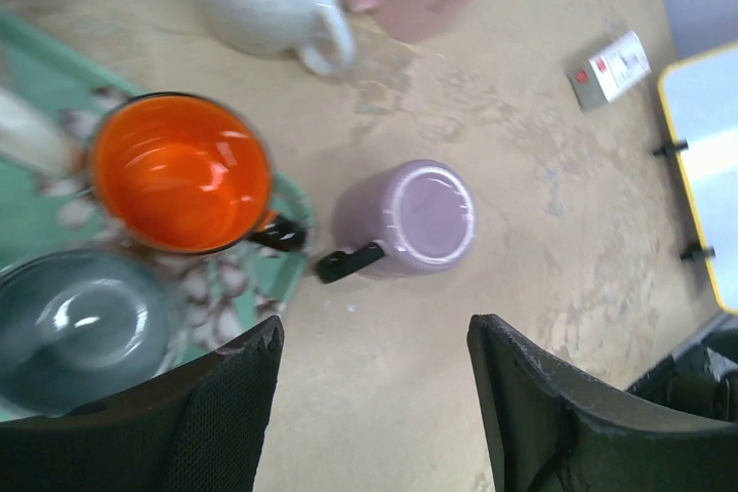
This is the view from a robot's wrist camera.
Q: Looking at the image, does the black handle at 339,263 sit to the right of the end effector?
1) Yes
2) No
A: 2) No
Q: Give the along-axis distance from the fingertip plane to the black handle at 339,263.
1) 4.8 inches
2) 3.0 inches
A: 1) 4.8 inches
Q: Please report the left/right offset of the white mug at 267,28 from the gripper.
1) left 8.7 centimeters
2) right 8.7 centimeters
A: 1) left 8.7 centimeters
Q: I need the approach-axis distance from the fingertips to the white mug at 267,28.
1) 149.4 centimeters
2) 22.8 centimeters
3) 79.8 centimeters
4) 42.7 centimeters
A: 2) 22.8 centimeters
